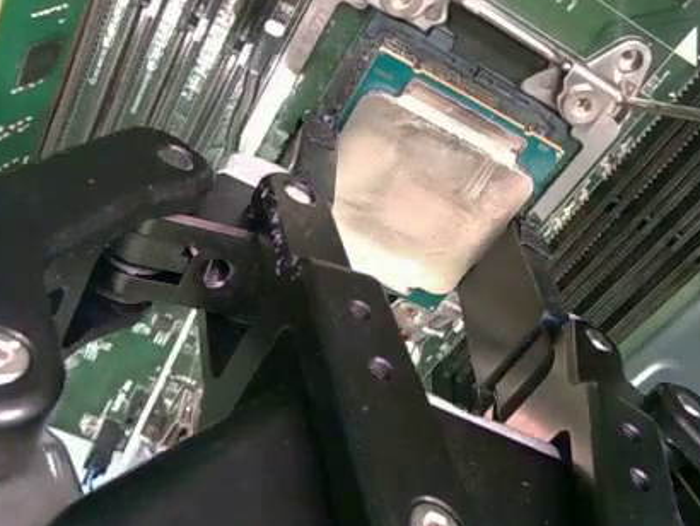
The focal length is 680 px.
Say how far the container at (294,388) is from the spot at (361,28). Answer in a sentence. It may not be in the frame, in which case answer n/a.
n/a

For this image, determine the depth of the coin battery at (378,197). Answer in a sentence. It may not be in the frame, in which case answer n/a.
n/a

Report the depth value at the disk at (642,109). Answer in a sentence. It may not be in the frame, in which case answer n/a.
n/a

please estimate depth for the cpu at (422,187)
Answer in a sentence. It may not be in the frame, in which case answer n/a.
From the viewpoint of this photo, the cpu at (422,187) is 14.4cm away.

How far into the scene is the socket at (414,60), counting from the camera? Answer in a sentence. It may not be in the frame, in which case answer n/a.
The distance between the lens and the socket at (414,60) is 14.1cm.

